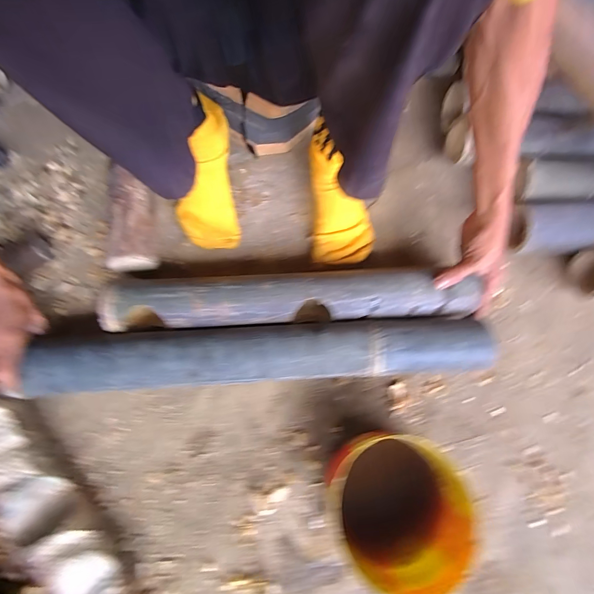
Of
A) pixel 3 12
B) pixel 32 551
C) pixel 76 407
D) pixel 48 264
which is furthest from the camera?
pixel 48 264

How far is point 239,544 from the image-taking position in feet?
1.363

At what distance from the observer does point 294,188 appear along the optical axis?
55.9cm

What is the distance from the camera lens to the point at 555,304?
0.519 metres

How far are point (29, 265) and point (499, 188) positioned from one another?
63.2 cm

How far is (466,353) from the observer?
1.379ft

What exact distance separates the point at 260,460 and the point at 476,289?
0.366m

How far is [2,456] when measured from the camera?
0.371 metres

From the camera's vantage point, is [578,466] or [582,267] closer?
[578,466]

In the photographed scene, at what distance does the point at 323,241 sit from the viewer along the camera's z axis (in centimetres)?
51.2

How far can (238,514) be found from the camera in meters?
0.425

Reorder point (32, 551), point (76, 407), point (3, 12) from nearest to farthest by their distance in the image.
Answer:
point (3, 12) → point (32, 551) → point (76, 407)

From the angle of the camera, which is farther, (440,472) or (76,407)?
(76,407)

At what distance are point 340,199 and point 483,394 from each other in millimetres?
351

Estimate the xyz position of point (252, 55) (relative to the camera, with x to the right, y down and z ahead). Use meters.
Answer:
(-0.049, -0.267, 0.370)

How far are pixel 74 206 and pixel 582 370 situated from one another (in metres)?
0.800

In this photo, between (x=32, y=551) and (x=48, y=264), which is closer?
(x=32, y=551)

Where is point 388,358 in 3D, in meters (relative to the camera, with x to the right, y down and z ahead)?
(0.115, 0.078, 0.425)

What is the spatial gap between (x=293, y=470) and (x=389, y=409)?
15.4cm

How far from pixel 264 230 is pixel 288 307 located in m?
0.167

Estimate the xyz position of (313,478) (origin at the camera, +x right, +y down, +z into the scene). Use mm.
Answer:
(21, 240, 441)

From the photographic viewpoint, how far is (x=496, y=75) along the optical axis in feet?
1.032

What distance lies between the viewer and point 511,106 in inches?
12.87
